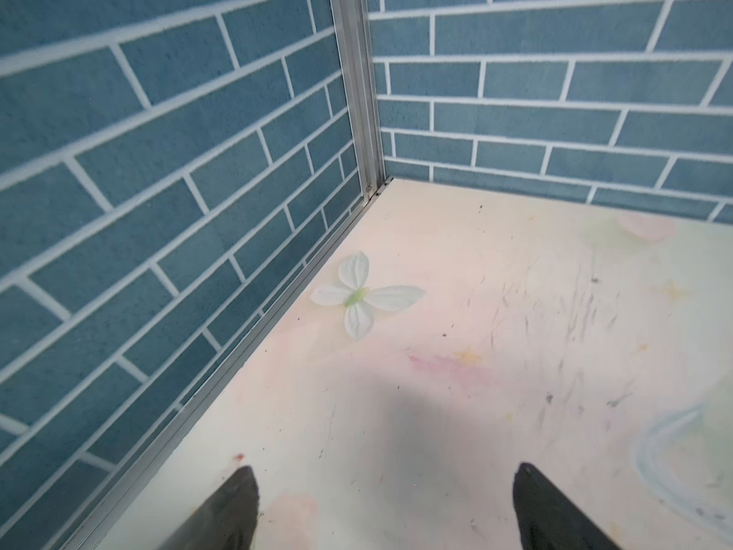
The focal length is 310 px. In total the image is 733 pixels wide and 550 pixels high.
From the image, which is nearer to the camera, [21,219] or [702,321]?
[21,219]

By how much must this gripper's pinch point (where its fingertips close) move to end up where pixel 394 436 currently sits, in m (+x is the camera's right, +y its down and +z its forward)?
(0.017, 0.053, 0.129)

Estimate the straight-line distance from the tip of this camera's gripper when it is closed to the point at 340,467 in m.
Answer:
0.141

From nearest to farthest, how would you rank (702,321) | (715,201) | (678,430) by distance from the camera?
(678,430), (702,321), (715,201)

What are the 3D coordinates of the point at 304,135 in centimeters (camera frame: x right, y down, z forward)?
(-7.4, -15.4, 38.9)

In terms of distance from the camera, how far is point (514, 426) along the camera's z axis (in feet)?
0.687

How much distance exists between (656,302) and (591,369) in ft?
0.329

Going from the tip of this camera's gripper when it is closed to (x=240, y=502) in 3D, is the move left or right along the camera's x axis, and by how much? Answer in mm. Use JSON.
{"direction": "left", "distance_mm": 37}

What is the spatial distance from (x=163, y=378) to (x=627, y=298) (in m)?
0.434

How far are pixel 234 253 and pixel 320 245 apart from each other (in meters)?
0.151

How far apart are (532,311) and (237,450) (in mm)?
271

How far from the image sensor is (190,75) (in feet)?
0.866

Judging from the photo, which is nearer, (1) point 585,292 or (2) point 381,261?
(1) point 585,292

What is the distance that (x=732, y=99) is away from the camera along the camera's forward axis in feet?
0.941

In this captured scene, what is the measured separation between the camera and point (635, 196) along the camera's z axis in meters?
0.370

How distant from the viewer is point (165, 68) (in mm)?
248

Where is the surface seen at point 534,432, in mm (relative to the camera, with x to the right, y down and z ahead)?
(120, 105, 205)

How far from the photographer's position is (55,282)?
0.213 meters

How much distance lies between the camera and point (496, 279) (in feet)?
1.015

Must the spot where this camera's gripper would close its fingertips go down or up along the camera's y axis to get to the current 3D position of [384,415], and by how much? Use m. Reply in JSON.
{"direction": "down", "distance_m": 0.044}

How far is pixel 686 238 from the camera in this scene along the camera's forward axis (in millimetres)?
307

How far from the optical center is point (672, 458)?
181 mm

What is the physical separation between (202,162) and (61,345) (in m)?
0.164

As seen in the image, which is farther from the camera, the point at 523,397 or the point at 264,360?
the point at 264,360

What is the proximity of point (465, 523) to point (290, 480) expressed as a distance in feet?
0.393

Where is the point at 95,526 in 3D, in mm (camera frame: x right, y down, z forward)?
(-200, 173, 224)

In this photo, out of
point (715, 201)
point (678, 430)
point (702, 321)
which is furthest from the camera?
point (715, 201)
